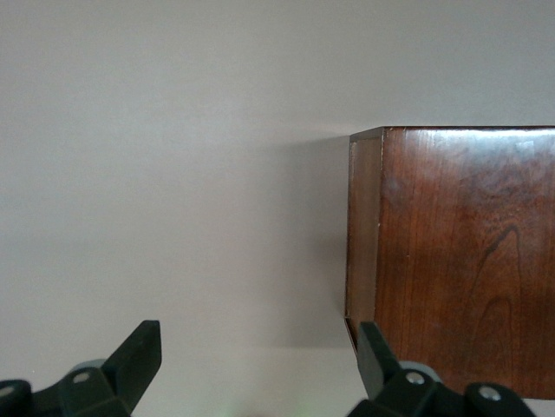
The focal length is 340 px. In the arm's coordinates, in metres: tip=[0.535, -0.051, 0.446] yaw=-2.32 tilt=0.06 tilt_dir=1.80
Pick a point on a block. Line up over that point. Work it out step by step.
Block: pixel (452, 243)
Where the gripper would land: (282, 212)
Offset right in the picture ≈ 0.208 m
Offset up in the picture ≈ -0.012 m
Picture right, in the arm's axes = (cos(yaw), sin(yaw)) = (cos(-2.32), sin(-2.32)) = (-0.681, -0.732)
Picture up, in the arm's axes = (-sin(yaw), cos(yaw)) = (0.732, -0.681)
Move = offset right × picture right + offset up × picture up = 0.208 × (-0.681, -0.732) + (-0.012) × (0.732, -0.681) = (-0.150, -0.144) m
Target = tip + move = (0.535, -0.051) + (-0.150, -0.144) = (0.385, -0.195) m
Distance to move = √((-0.150)² + (-0.144)²) = 0.208 m
Lined up already (within 0.02 m)? 0.208 ≥ 0.02, so no
